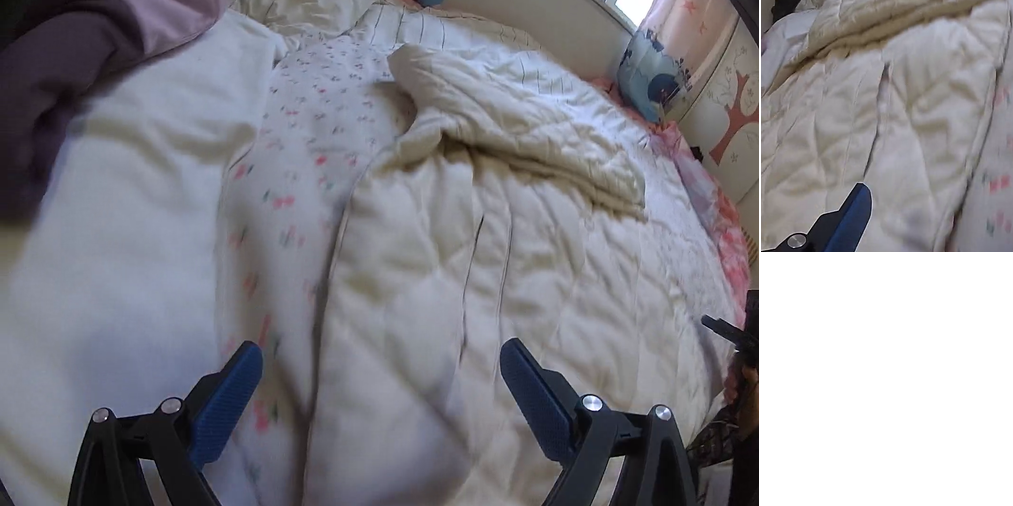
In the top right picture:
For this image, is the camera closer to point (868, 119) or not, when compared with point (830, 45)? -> yes
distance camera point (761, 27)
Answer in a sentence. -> Point (761, 27) is at a depth of 98.5 cm.
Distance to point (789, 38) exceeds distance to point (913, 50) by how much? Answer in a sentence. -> The range offset of point (789, 38) beyond point (913, 50) is 46.2 cm.
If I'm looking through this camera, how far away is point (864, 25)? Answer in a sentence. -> The distance between the lens and point (864, 25) is 36.4 cm.
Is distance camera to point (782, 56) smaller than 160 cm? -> yes
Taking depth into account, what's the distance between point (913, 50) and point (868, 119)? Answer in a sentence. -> The 3D distance between point (913, 50) and point (868, 119) comes to 7.9 cm.
